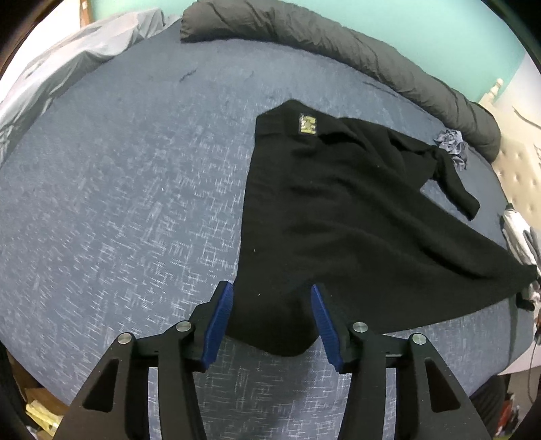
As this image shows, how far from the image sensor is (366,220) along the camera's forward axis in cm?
25.5

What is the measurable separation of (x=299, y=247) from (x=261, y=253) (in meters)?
0.041

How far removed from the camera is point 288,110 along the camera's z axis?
0.322 meters

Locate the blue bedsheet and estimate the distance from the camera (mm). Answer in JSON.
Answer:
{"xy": [118, 203], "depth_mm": 198}

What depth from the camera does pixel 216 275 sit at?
0.653 ft

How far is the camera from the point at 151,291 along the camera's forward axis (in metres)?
0.171

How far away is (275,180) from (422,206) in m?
0.251

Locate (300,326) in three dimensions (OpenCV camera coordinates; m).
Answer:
(0.026, 0.095, 0.180)

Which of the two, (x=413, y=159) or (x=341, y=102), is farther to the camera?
(x=341, y=102)

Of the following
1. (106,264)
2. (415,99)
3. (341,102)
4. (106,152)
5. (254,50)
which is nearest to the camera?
(106,264)

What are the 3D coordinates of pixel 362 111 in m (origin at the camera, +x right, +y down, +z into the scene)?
(0.235, -0.301, 0.444)

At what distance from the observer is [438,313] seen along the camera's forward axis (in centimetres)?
21.2

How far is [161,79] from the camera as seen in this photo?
342mm

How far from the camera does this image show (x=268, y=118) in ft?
1.050

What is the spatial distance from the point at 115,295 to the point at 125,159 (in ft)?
0.616

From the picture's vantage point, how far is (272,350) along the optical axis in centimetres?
17.3

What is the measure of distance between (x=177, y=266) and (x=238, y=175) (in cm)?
13.8

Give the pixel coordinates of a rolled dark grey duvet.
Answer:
(338,44)

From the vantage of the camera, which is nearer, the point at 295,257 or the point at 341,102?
the point at 295,257
